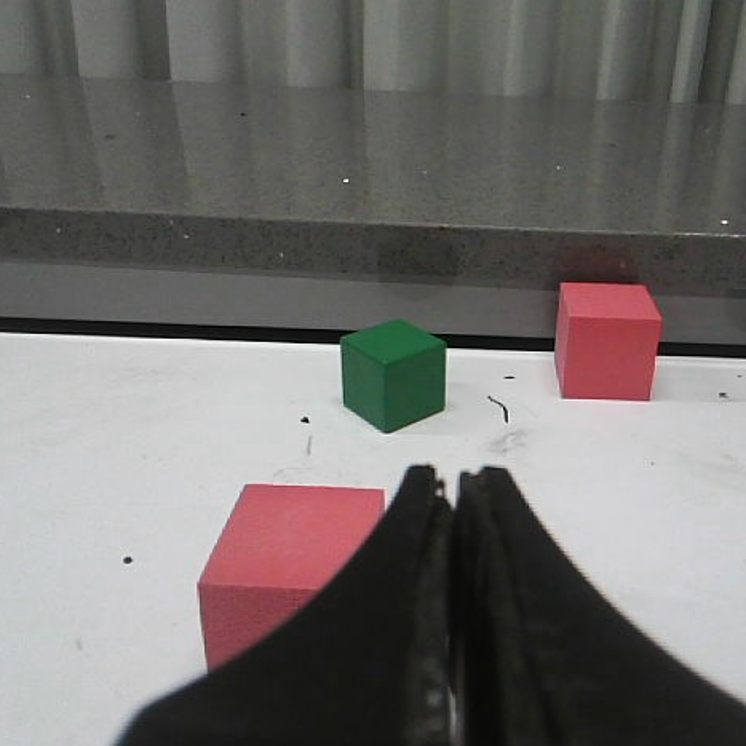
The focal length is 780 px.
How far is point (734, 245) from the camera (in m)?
0.548
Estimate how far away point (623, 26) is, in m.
1.083
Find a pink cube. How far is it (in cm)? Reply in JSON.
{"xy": [609, 323], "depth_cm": 49.8}
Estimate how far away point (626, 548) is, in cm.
39.0
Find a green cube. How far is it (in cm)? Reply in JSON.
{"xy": [392, 363], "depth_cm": 46.0}
